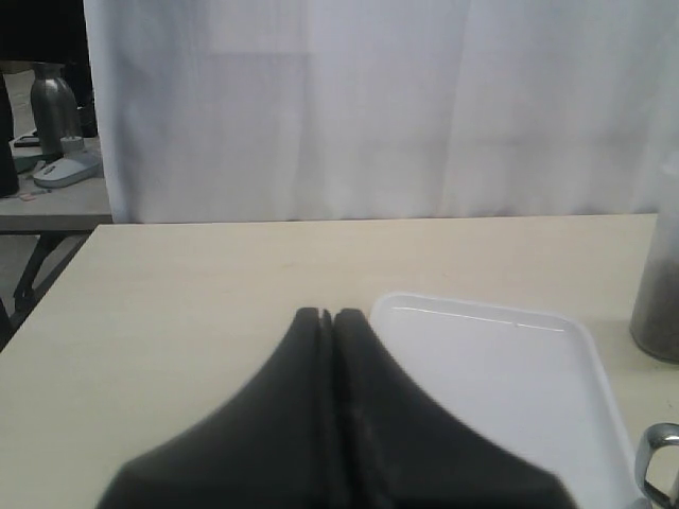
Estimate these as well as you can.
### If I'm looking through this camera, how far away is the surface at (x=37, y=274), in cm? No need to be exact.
Approximately 125cm.

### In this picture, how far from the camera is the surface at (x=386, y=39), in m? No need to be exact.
I'd estimate 0.61m.

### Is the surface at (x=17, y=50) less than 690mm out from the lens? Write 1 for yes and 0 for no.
0

